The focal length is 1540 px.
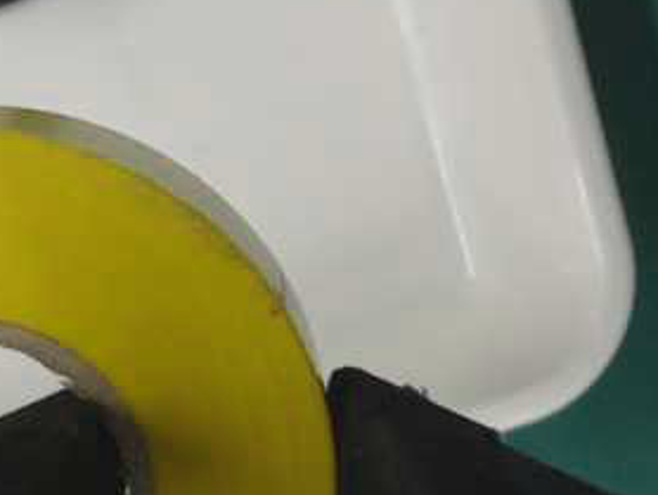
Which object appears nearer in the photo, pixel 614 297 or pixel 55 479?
pixel 55 479

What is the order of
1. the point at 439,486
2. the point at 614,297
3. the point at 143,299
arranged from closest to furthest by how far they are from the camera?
the point at 439,486 < the point at 143,299 < the point at 614,297

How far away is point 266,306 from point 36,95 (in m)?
0.221

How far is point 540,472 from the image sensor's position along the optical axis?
119 mm

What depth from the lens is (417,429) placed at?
0.431 feet

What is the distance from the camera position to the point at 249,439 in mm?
143

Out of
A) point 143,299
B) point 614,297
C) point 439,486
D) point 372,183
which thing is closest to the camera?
point 439,486

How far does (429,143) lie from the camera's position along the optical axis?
0.371 m

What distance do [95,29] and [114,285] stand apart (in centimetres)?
22.1

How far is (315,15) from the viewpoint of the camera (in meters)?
0.363

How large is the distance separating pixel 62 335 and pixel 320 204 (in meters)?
0.227

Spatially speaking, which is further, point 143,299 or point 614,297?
point 614,297

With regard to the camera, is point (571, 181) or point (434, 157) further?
point (434, 157)

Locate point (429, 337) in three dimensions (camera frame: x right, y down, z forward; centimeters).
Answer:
(2.4, 2.2, 37.1)

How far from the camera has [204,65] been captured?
14.08 inches

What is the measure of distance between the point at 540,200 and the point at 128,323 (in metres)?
0.221

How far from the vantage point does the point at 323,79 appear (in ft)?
1.196

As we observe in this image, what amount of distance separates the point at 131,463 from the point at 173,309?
16 mm

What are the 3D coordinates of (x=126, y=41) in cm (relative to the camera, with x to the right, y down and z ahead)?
(-4.6, -4.7, 35.3)

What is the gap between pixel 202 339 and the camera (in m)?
0.140

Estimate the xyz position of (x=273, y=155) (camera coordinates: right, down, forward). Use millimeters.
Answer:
(-13, -22, 363)

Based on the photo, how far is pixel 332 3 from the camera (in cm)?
36.4

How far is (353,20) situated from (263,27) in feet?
0.071
